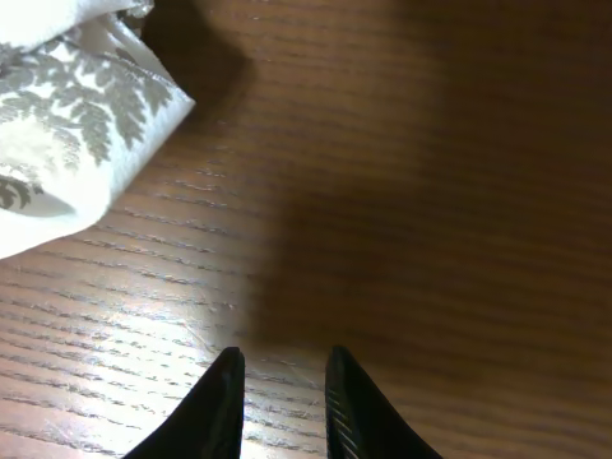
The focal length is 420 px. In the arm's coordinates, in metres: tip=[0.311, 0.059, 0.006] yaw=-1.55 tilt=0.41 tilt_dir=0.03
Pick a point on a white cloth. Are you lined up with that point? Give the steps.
White cloth: at (35, 103)
Spot straight below the gripper: (284, 353)
Offset right in the image ≈ -0.053 m
Offset up in the image ≈ 0.061 m
Image right, in the arm's axes = (cos(yaw), sin(yaw)) = (cos(-1.55), sin(-1.55)) = (0.021, -1.000)
Image up, in the arm's axes = (-sin(yaw), cos(yaw)) = (1.000, 0.021)
Move = offset right × image right + offset up × image up = -0.053 × (0.021, -1.000) + 0.061 × (1.000, 0.021) = (0.060, 0.054) m
Goal = tip + move = (0.311, 0.059) + (0.060, 0.054) = (0.371, 0.113) m
Distance to move = √(0.060² + 0.054²) = 0.081 m
Lined up (within 0.02 m)? 0.081 ≥ 0.02, so no
